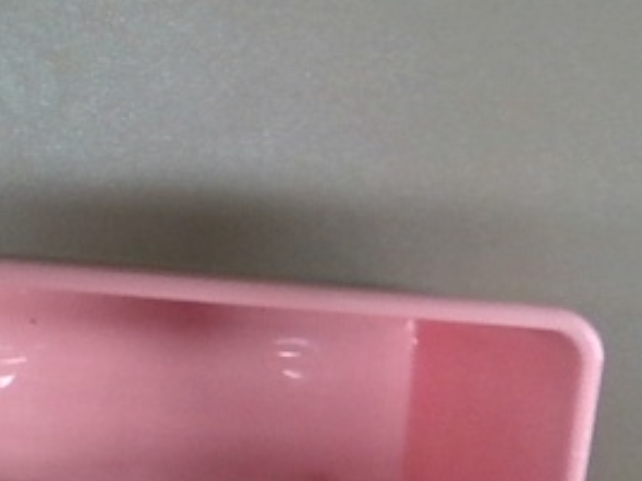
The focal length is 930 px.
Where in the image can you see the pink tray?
(101, 307)

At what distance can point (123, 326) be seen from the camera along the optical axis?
0.654ft

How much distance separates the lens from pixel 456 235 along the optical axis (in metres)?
0.213

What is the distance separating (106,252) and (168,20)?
5.2 cm

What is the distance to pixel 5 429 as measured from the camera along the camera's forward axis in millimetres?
197

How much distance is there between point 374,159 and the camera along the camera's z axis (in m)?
0.208

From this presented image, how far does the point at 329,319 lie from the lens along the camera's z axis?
0.208 m

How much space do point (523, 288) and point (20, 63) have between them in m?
0.123

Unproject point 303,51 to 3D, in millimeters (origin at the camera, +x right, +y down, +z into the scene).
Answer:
(-4, -41, 204)

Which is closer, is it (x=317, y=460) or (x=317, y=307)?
(x=317, y=307)

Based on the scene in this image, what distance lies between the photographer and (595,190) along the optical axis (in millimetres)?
219

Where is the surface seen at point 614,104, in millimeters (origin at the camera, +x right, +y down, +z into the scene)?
(66, -31, 218)

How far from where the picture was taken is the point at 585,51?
216 millimetres

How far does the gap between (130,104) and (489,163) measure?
81mm

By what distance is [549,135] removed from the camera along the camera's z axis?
0.708 feet

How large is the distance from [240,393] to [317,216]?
0.141 ft
